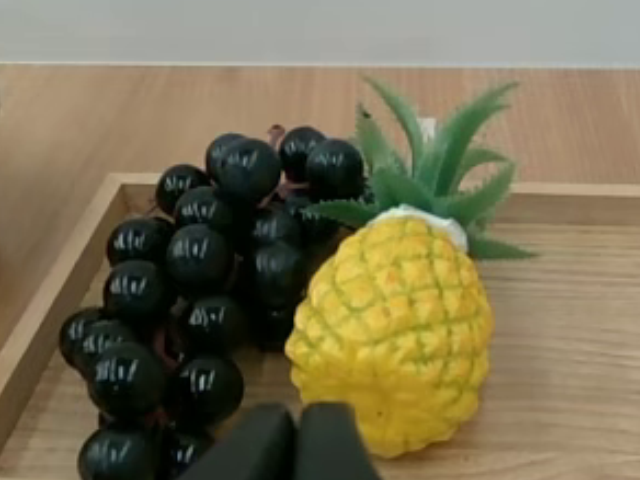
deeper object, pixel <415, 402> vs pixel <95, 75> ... Pixel <95, 75>
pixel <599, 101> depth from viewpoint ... 434 mm
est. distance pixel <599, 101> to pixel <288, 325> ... 241 mm
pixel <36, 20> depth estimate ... 495 mm
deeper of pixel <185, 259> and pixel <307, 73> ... Pixel <307, 73>
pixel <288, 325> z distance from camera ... 281 mm
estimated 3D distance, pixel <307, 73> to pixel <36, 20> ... 158 mm
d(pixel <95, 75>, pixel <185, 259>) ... 265 mm
